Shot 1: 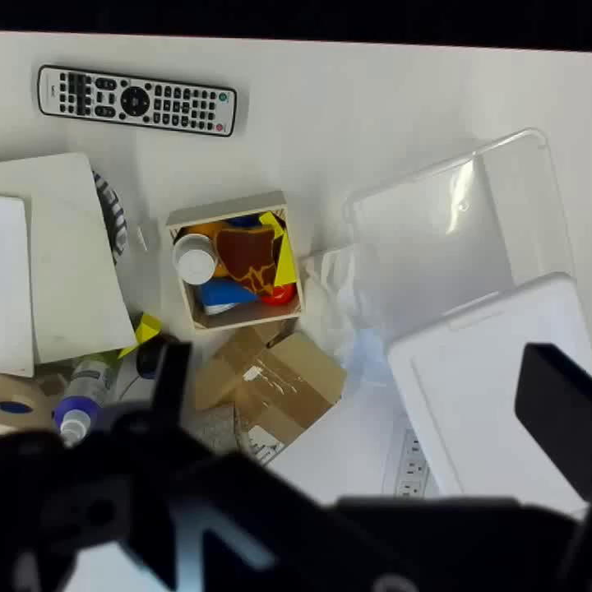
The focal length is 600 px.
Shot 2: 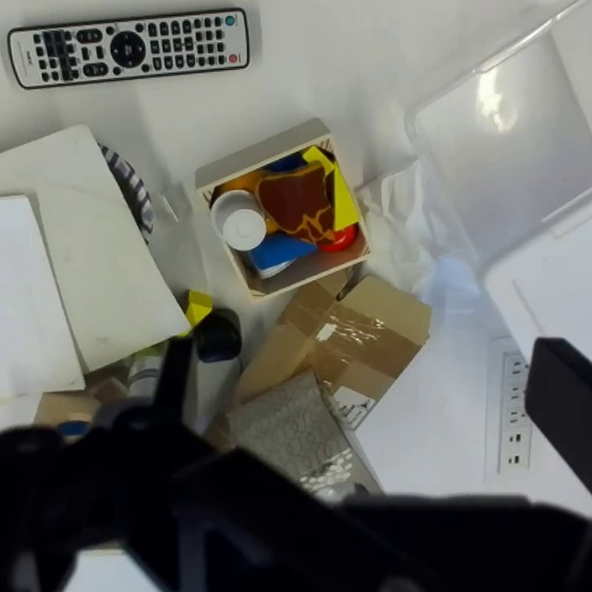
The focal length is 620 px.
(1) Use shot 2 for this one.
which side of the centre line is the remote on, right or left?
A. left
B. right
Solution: A.
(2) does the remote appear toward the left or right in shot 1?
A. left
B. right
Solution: A.
